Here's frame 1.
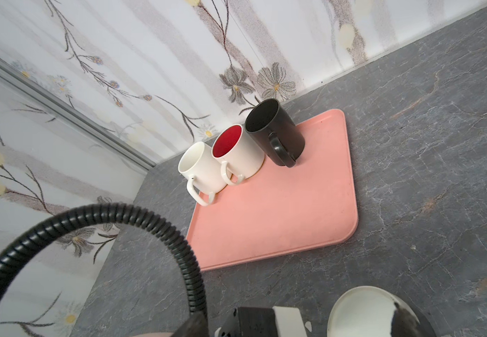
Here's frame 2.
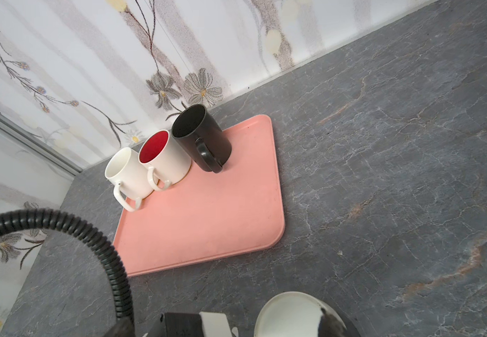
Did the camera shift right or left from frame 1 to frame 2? Right
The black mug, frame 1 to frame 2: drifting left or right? Left
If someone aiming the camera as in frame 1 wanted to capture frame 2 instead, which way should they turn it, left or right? Right
